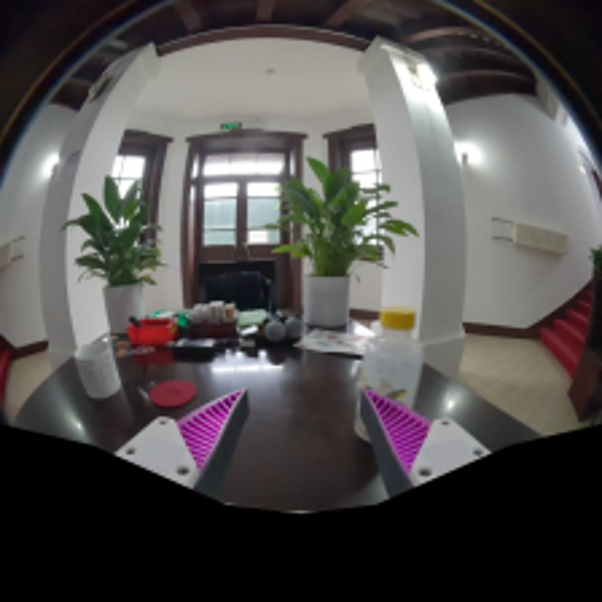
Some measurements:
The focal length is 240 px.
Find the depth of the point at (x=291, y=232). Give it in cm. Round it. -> 350
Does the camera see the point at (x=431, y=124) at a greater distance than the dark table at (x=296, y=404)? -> Yes.
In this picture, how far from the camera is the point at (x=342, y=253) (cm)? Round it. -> 75
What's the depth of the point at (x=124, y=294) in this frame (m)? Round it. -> 0.58
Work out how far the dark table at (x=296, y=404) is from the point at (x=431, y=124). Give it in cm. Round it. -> 167
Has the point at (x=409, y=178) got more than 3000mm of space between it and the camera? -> No.
